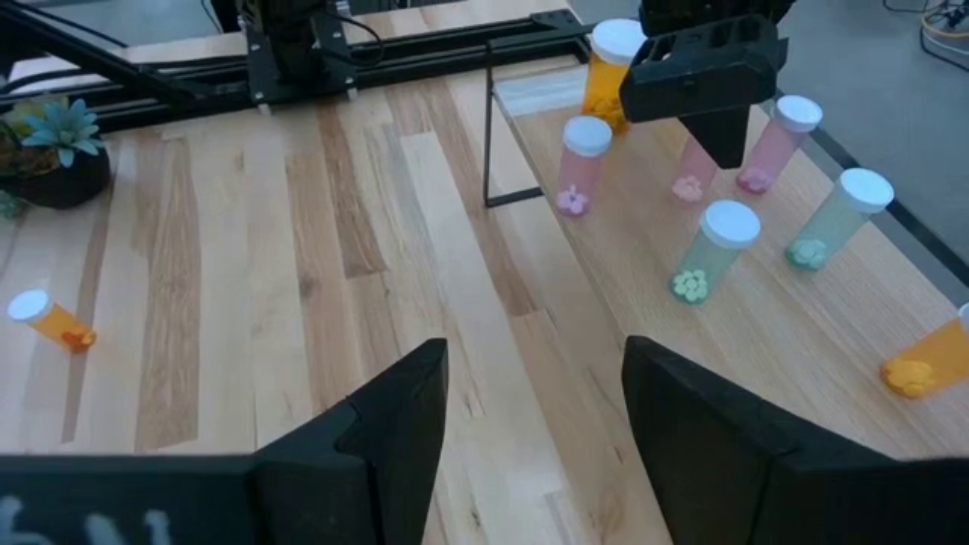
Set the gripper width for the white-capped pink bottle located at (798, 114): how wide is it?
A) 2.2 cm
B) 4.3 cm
A
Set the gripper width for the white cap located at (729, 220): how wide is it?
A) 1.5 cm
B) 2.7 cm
B
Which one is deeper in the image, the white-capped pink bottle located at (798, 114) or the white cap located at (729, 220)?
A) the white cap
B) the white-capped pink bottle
B
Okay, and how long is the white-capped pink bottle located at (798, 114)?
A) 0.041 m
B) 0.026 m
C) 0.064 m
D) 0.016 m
C
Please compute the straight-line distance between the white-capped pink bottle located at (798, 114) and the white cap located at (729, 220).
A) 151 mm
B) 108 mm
B
